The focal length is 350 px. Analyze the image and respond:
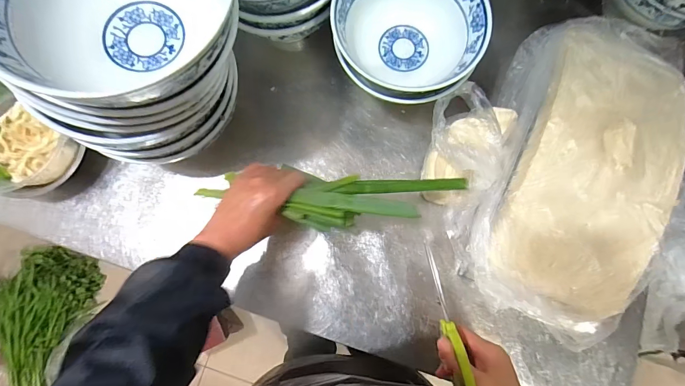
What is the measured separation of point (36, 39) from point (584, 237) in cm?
63.2

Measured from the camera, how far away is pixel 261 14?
0.44 meters

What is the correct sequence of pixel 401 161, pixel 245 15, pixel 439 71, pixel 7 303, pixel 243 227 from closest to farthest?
pixel 243 227, pixel 245 15, pixel 439 71, pixel 401 161, pixel 7 303

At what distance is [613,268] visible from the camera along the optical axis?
0.45m

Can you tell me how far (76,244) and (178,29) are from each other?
35.9 cm

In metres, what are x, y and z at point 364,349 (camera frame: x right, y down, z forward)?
(0.031, 0.221, 0.493)

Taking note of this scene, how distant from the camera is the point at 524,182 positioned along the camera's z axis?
0.46 meters

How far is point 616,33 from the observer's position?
1.738 feet

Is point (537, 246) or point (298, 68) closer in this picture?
point (537, 246)

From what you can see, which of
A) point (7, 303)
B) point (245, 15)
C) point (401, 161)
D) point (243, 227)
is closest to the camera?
point (243, 227)

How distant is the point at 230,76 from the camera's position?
420mm

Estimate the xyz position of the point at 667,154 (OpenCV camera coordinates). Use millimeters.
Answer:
(429, -51, 462)

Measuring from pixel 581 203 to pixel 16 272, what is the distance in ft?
5.35

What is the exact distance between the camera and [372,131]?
0.55 m

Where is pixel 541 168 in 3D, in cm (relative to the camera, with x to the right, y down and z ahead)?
(26.2, -3.2, 46.1)

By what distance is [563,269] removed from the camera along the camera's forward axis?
45.8 centimetres

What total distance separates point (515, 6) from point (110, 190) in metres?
0.71

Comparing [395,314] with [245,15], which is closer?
[245,15]

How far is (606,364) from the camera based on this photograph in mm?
495

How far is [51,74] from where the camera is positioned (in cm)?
32.5

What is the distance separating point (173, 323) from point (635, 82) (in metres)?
0.65

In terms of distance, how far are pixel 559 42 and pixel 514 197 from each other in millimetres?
256
